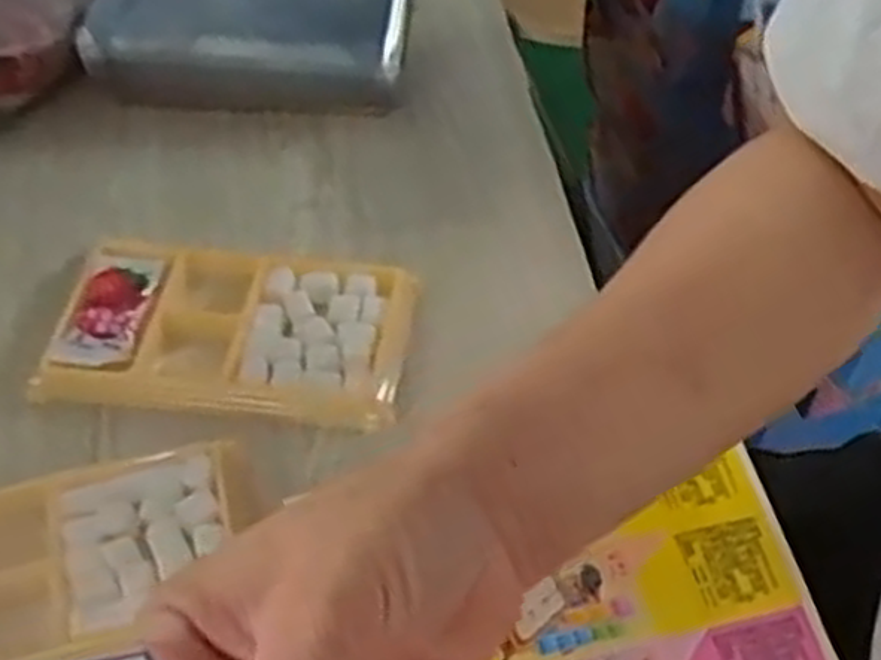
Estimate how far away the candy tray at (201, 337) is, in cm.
42.3
